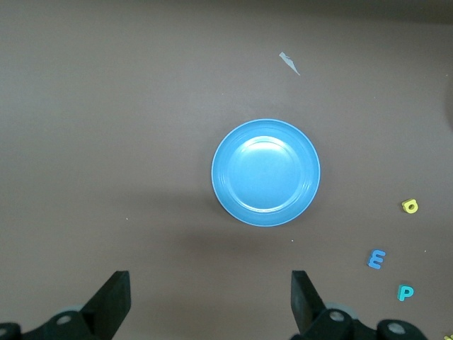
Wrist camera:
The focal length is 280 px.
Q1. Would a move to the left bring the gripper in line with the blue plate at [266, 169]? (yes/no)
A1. no

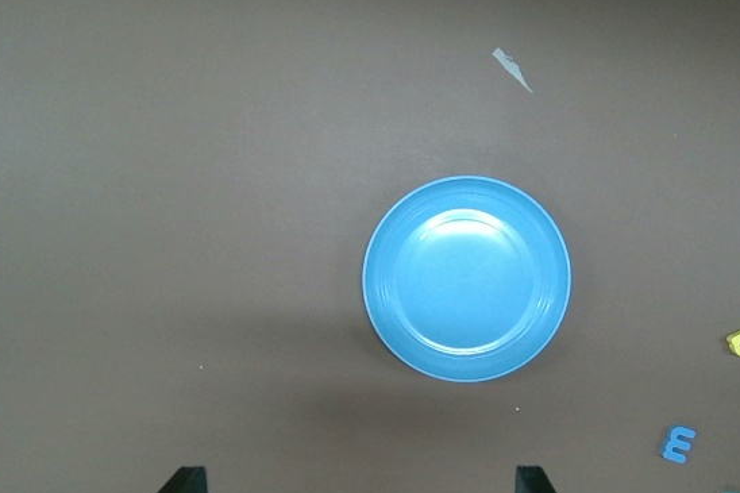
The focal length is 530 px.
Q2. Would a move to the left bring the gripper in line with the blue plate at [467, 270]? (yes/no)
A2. no

